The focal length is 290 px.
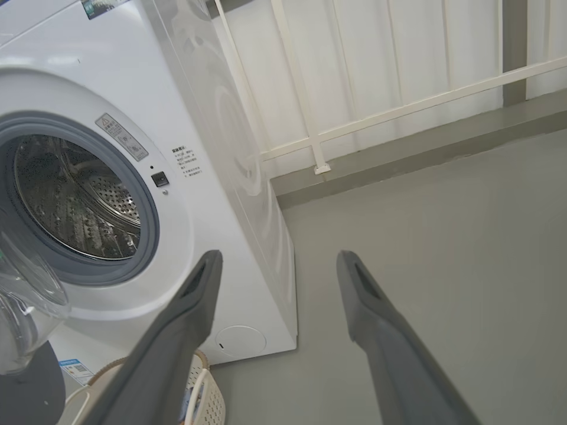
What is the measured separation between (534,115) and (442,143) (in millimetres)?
337

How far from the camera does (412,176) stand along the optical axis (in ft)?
3.785

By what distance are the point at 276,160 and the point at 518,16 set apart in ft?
3.435

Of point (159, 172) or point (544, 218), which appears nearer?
point (159, 172)

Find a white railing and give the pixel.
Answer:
(424, 101)

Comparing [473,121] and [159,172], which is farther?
[473,121]

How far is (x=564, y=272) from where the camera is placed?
1.931ft

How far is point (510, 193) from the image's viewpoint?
2.815 ft

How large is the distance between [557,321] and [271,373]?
0.531 metres

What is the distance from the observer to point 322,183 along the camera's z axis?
3.981 feet

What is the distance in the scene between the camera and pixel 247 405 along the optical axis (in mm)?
561

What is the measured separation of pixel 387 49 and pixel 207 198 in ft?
3.412

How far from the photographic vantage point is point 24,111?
392 mm

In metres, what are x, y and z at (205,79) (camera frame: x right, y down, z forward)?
(-0.132, -0.225, 0.489)

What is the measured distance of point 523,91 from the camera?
1.223 m

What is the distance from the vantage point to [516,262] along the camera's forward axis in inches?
25.58

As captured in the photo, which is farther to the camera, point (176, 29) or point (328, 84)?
point (328, 84)

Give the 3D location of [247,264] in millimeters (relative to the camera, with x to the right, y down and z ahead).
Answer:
(-62, 90, 499)
